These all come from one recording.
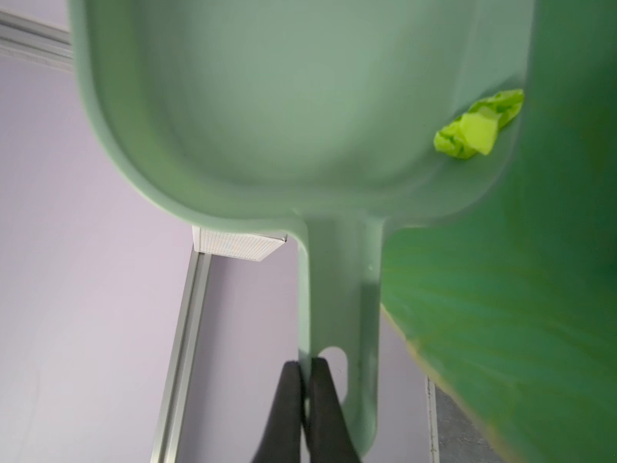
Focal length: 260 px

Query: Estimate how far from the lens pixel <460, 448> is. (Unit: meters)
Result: 0.364
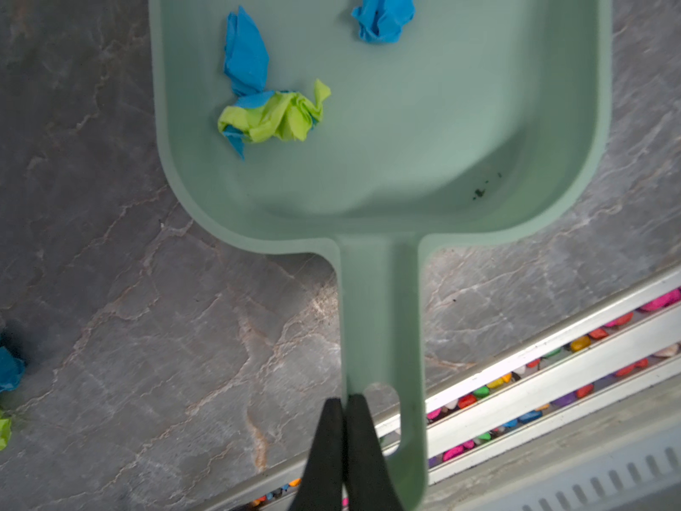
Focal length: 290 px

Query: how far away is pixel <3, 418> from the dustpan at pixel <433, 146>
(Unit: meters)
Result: 0.288
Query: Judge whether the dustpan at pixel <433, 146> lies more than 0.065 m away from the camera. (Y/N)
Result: Y.
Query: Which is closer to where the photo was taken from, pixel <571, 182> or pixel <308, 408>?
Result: pixel <571, 182>
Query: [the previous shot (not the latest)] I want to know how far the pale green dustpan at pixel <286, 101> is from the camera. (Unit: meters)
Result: 0.090
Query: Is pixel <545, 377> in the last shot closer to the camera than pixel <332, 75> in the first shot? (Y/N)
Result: N.
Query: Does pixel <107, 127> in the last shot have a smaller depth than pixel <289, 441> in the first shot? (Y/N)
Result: N.
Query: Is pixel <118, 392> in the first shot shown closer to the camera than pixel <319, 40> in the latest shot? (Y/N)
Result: N.
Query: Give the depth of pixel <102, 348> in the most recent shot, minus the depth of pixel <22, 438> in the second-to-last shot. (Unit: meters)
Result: -0.148
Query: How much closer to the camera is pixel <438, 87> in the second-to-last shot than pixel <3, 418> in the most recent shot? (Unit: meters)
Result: 0.067
